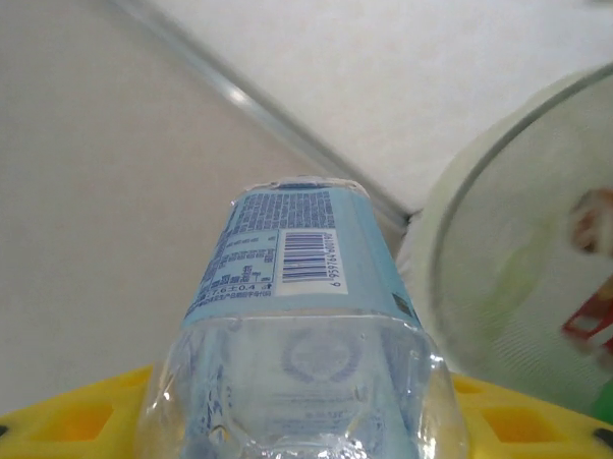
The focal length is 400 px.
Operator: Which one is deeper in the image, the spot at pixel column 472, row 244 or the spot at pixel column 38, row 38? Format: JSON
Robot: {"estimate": "spot at pixel column 38, row 38"}
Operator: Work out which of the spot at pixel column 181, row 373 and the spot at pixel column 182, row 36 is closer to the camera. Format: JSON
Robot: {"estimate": "spot at pixel column 181, row 373"}
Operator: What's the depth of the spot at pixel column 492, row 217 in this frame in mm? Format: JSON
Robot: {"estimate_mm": 353}
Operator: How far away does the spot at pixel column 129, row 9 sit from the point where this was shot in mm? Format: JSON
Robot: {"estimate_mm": 678}
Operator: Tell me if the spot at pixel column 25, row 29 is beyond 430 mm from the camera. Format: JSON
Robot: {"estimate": true}
